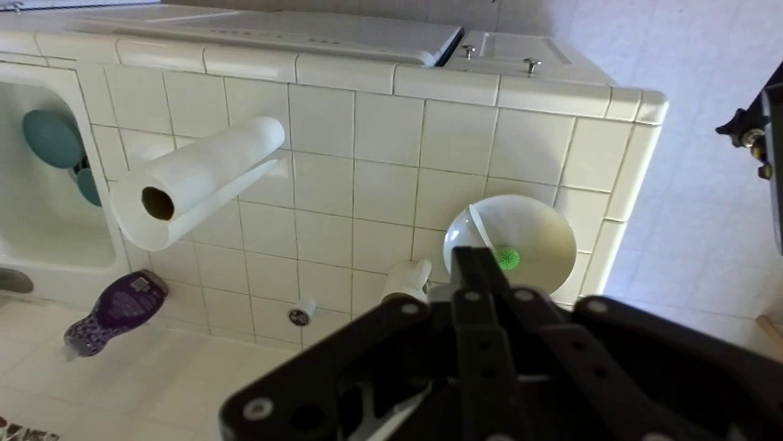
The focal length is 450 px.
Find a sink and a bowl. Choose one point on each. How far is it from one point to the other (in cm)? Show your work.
Sink: at (48, 226), depth ≈ 115.9 cm
Bowl: at (547, 233), depth ≈ 73.0 cm
Gap in the image plane ≈ 114.3 cm
Depth gap = 115.9 − 73.0 = 42.9 cm
Distance = √(gap in the image plane² + depth gap²) = √(114.3² + 42.9²) = 122.1 cm
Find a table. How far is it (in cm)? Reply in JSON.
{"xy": [380, 190], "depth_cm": 77.2}
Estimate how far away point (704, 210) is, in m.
1.671
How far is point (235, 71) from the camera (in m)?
0.714
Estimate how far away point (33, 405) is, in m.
0.870
